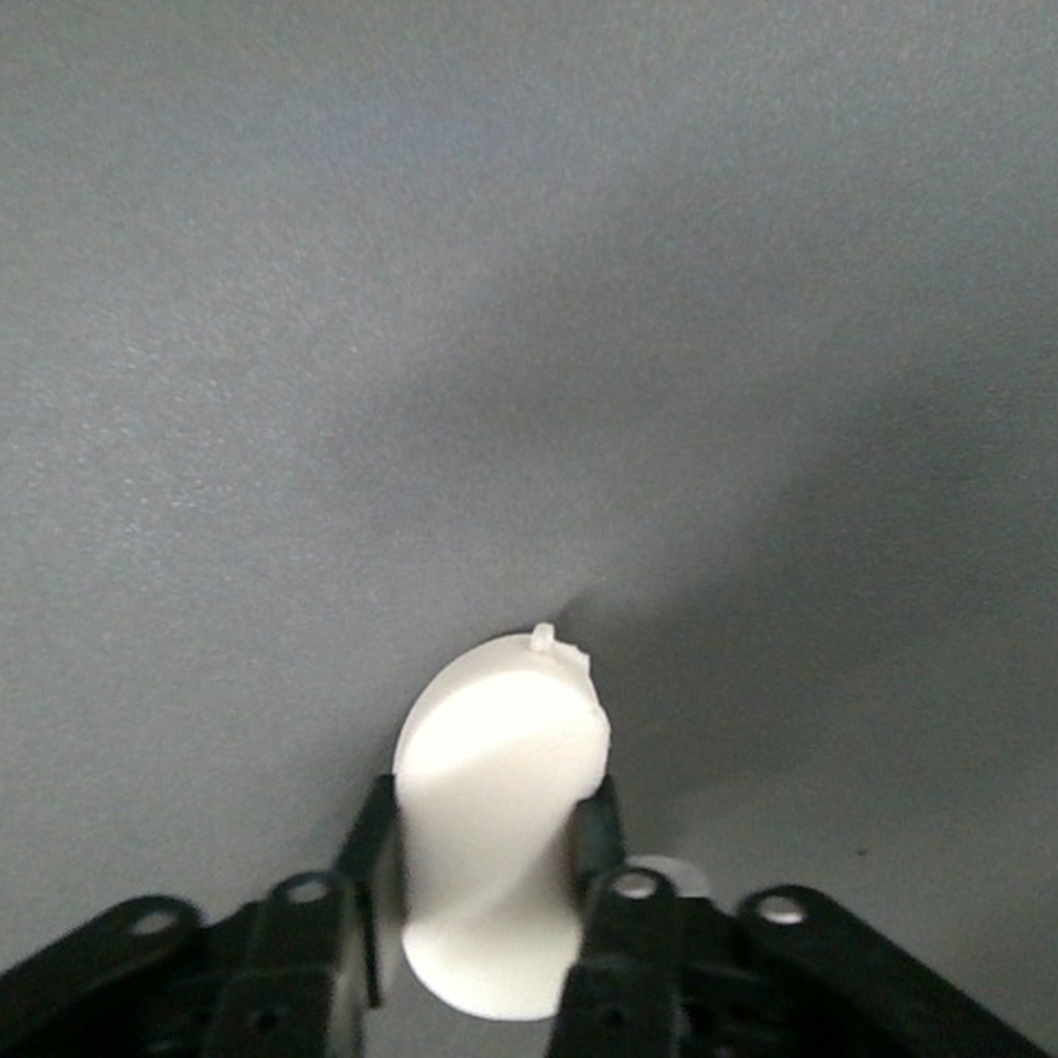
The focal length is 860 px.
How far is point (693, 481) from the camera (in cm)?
17.3
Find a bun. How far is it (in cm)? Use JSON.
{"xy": [497, 748], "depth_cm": 15.1}
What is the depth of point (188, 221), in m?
0.159
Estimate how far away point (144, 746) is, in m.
0.176
